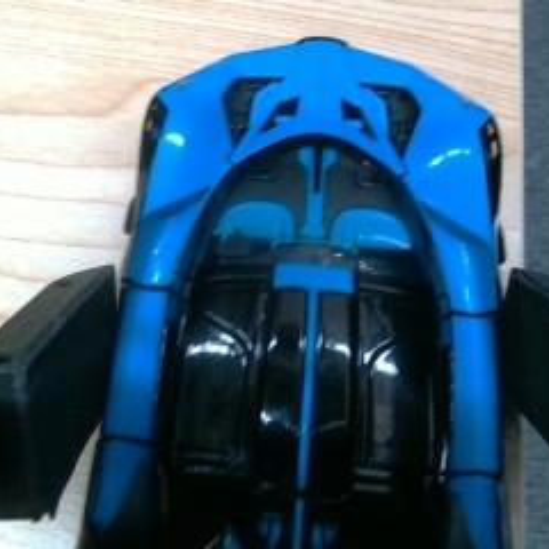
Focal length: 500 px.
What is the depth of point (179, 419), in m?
0.074
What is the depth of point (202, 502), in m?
0.071
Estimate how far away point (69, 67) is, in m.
0.127
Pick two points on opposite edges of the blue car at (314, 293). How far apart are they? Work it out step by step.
True size ≈ 5.8 cm
Endpoints: (122, 293), (497, 293)
Size in pixels = 497 − 122 = 375 px
